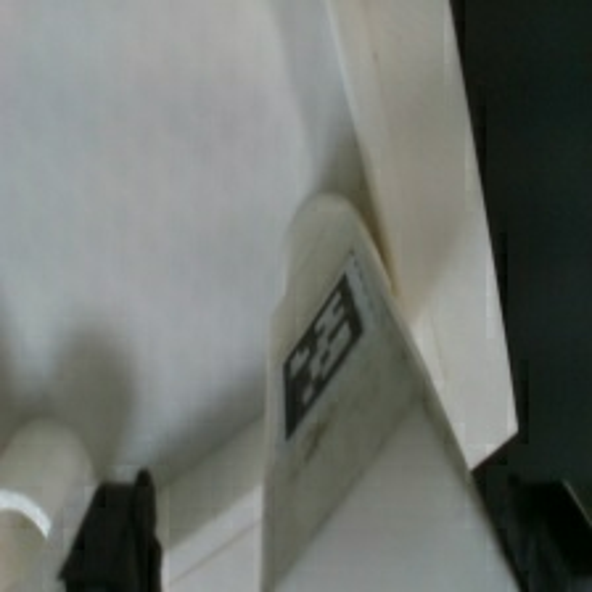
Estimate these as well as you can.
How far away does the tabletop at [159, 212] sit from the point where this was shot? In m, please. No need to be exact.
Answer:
0.14 meters
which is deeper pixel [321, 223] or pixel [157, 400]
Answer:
pixel [157, 400]
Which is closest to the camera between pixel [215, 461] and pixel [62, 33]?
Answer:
pixel [62, 33]
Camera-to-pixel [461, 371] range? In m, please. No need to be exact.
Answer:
0.13 meters
